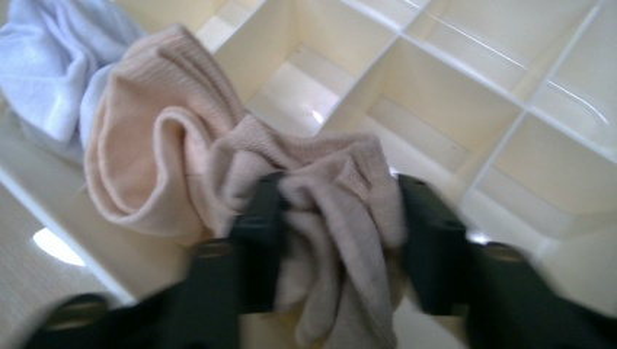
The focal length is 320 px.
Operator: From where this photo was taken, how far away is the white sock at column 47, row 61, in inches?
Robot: 4.4 inches.
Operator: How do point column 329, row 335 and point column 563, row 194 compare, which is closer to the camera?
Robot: Point column 329, row 335.
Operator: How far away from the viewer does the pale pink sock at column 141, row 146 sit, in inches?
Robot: 4.0 inches.
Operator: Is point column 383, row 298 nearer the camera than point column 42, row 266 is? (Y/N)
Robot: Y.
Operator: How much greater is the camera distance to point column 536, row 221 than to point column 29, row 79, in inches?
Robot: 1.3 inches.
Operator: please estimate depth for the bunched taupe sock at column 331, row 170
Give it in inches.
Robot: 3.4 inches.
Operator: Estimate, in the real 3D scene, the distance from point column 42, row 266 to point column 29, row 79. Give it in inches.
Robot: 4.1 inches.
